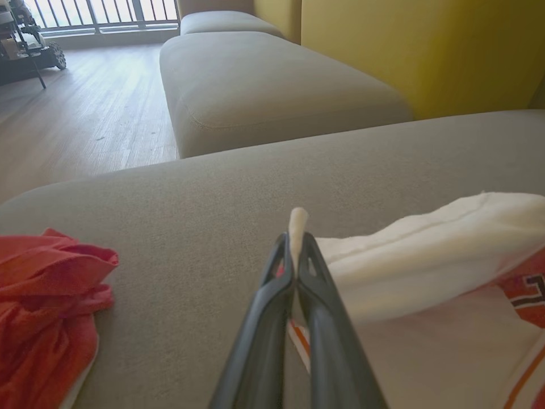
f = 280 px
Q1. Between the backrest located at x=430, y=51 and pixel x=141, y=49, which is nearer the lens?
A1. The backrest located at x=430, y=51 is in front.

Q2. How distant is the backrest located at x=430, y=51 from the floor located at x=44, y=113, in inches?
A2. Approximately 68.5 in.

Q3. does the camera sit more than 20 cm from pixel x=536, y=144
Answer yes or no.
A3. yes

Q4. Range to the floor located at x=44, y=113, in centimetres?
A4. Approximately 143.9 cm.

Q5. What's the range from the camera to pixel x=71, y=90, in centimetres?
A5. About 171.2 cm.

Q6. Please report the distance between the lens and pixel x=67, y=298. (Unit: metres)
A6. Maybe 0.172 m.

